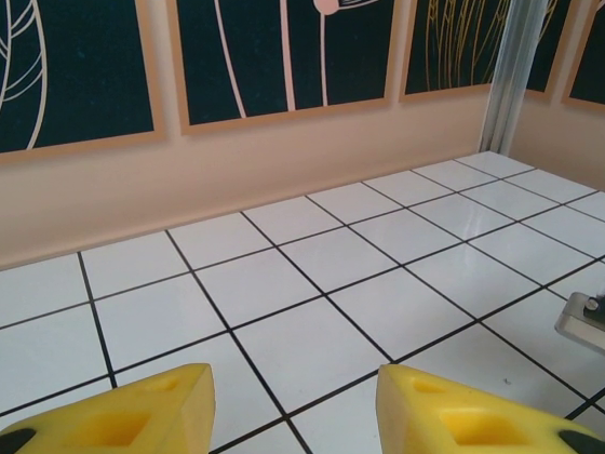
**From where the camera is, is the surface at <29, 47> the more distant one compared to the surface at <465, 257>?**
nope

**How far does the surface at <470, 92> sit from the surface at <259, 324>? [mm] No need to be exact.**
598

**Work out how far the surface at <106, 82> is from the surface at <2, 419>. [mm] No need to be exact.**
332

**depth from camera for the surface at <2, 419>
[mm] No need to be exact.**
290

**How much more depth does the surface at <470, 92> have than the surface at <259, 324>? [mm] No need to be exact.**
377

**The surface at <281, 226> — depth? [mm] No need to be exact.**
532

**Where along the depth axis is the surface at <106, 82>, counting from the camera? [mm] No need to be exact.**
451

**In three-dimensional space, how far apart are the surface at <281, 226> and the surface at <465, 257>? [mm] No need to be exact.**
217

